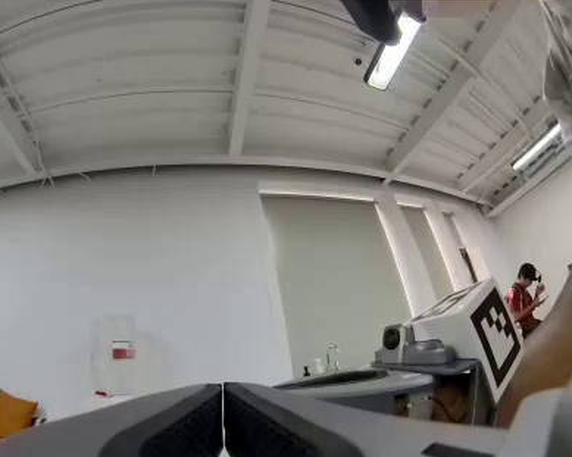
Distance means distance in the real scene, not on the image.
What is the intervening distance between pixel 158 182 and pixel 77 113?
3.200ft

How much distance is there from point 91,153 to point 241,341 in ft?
7.348

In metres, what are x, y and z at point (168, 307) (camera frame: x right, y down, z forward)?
(-0.792, 0.537, 1.304)

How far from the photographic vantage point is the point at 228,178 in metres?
2.149

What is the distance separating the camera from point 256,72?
153.0 centimetres

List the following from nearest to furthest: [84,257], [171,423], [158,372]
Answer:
1. [171,423]
2. [158,372]
3. [84,257]

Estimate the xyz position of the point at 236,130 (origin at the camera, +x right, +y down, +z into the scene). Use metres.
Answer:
(-0.394, -0.861, 1.864)

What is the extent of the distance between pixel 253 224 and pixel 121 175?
4.591 feet

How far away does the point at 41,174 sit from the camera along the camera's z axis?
1343 millimetres

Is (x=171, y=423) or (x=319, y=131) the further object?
(x=319, y=131)

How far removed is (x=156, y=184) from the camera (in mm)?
1856

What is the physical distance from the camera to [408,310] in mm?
2163

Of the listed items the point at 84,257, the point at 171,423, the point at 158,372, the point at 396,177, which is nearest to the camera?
the point at 171,423

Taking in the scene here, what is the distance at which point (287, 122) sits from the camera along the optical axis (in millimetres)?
2142

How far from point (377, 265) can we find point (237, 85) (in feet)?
6.794

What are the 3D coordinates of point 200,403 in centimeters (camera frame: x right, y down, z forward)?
(-3.1, 7.1, 6.8)

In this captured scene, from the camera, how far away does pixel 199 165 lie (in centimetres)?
213.9

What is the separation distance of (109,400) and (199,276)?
101.0cm

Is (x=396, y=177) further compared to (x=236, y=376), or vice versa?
(x=396, y=177)

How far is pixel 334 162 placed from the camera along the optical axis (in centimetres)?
249.9

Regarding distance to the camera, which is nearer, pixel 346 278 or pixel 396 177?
pixel 346 278

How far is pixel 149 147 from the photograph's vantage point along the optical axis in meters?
1.870

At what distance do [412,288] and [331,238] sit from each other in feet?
3.396
